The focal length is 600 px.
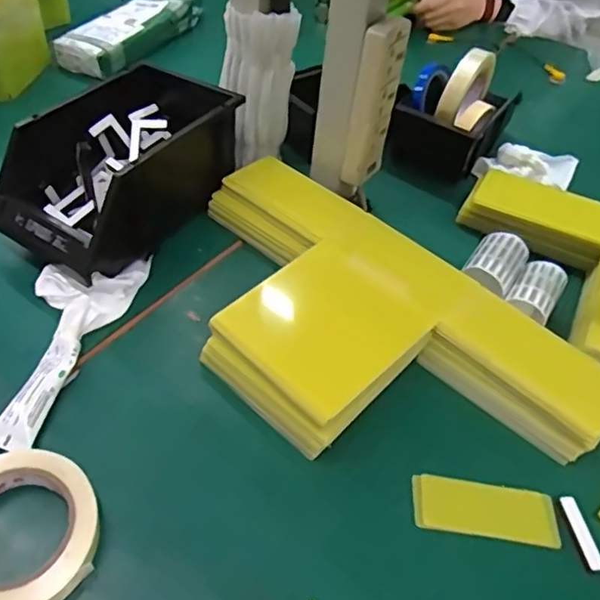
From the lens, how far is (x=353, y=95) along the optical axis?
588 millimetres

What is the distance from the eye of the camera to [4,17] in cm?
75.7

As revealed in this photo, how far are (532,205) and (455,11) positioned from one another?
0.51 m

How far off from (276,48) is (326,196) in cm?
16.6

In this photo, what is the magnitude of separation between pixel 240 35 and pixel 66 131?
0.691ft

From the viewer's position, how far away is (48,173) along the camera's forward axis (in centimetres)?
61.4

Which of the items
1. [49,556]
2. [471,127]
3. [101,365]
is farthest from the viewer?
[471,127]

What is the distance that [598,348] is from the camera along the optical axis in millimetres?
557

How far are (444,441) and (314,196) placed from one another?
0.865 ft

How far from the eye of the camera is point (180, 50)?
3.315ft

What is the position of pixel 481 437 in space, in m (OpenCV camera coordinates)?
(0.147, 0.112, 0.526)

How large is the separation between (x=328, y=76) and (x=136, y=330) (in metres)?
0.32

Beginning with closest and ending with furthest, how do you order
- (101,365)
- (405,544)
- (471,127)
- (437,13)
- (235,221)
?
(405,544)
(101,365)
(235,221)
(471,127)
(437,13)

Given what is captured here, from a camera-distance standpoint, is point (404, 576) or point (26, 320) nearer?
point (404, 576)

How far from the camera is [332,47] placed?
574 millimetres

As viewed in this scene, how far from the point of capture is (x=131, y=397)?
1.676 ft

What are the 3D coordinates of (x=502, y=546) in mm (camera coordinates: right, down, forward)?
(143, 176, 465)

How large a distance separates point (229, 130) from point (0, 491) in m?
0.42

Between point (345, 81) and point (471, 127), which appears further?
point (471, 127)

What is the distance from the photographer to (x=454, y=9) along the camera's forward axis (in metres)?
1.01

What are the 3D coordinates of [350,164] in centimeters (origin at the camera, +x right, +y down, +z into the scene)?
(5.2, -14.6, 64.4)

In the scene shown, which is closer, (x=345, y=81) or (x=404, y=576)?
(x=404, y=576)

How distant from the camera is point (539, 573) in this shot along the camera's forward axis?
455 mm
